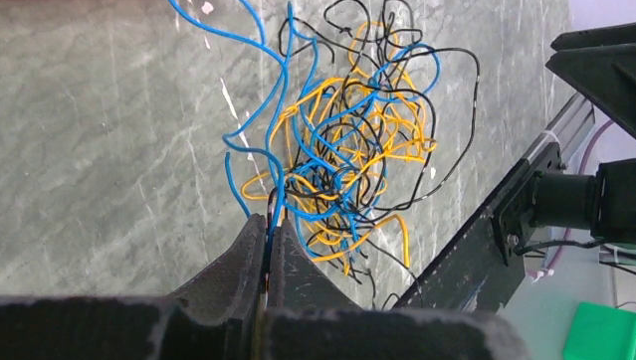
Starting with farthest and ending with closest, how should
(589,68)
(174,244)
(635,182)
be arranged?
(635,182) → (589,68) → (174,244)

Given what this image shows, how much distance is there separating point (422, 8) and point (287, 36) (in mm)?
160

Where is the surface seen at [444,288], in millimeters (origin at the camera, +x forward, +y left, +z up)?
(409, -117, -102)

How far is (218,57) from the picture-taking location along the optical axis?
0.762 feet

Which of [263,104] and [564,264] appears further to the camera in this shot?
[564,264]

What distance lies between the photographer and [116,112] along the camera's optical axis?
7.69 inches

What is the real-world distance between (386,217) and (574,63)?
0.537 feet

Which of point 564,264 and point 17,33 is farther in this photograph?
point 564,264

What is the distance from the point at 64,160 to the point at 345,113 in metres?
0.18

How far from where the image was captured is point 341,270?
0.31 m

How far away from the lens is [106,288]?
19.5 cm

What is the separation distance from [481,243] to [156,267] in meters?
0.35

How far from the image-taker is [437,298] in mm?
400

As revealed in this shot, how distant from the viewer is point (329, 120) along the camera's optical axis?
29.4 cm

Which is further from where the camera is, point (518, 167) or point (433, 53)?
point (518, 167)

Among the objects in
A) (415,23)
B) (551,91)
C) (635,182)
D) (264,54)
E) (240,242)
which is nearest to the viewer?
(240,242)

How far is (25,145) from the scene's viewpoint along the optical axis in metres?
0.17

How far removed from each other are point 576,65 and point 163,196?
0.868ft

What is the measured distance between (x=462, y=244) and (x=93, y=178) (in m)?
0.35

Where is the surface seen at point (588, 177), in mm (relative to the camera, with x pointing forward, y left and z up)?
(489, -297, 3)

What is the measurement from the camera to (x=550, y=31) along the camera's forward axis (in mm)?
584

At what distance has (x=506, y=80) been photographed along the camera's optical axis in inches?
19.29

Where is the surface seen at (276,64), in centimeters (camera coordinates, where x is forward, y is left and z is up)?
(26.0, 2.6, 7.1)
